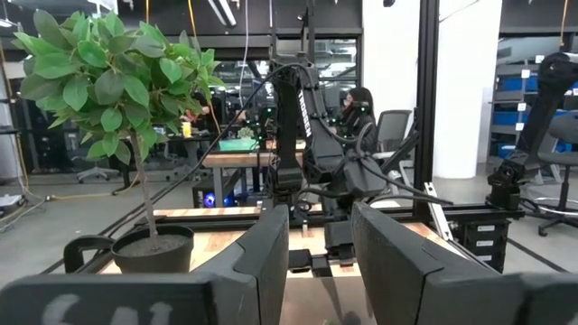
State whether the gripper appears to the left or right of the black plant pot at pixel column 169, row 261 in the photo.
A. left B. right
B. right
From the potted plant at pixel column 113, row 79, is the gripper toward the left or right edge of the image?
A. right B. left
A. right
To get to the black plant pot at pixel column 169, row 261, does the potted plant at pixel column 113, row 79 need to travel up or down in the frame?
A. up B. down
B. down
